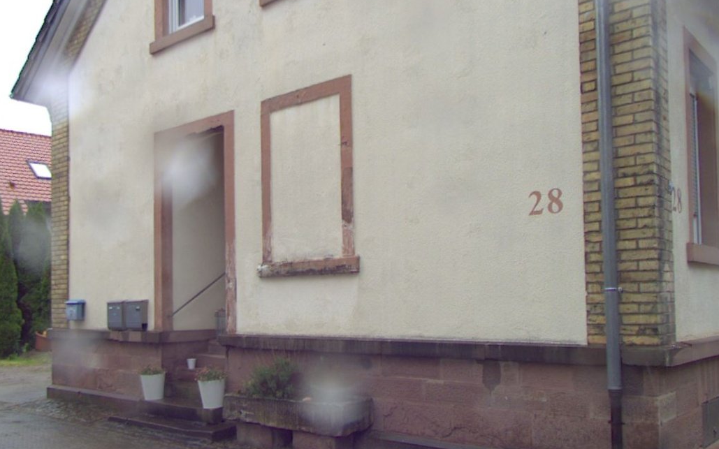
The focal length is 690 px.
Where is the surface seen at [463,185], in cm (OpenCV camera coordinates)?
(95, -35, 679)

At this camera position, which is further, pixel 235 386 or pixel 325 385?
pixel 235 386

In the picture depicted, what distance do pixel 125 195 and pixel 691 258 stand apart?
23.7 ft

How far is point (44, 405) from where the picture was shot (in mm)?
10096

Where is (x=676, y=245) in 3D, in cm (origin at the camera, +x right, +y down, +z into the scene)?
(249, 18, 604)

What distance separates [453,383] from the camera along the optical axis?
6.66 metres

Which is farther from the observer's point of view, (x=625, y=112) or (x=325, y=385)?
(x=325, y=385)

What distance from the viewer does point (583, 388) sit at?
19.6ft

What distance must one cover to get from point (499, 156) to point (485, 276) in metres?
1.06

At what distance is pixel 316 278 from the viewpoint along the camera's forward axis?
7768 mm

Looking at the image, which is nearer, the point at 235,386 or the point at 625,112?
the point at 625,112

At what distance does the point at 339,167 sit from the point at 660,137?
3122mm

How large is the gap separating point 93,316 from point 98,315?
20 centimetres

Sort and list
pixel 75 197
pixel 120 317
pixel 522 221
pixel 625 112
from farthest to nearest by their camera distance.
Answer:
1. pixel 75 197
2. pixel 120 317
3. pixel 522 221
4. pixel 625 112

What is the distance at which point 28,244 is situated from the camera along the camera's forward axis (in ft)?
59.8

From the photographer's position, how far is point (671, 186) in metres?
6.00

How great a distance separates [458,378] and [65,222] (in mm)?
7367

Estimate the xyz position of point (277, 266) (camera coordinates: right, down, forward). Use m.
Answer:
(-0.95, 0.46, 8.02)

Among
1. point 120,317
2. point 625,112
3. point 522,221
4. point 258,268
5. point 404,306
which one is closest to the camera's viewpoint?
point 625,112

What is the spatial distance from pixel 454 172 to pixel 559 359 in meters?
1.90

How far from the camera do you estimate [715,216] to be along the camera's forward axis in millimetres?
7743

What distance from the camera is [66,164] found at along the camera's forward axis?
1097 cm

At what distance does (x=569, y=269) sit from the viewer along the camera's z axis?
617cm
